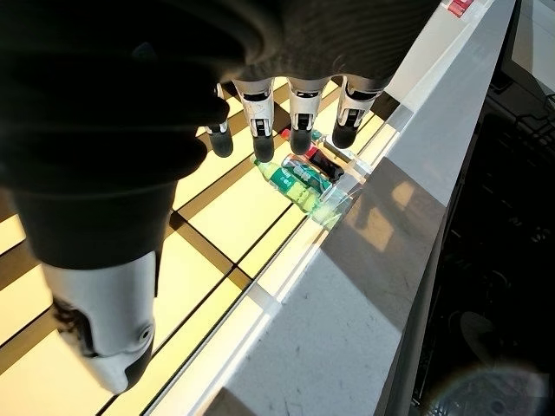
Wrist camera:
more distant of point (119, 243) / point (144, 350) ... Point (144, 350)
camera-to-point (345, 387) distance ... 8.8cm
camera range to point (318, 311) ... 9.7cm
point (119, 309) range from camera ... 7.4cm
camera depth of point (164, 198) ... 6.6cm
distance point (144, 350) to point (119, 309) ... 2.0cm
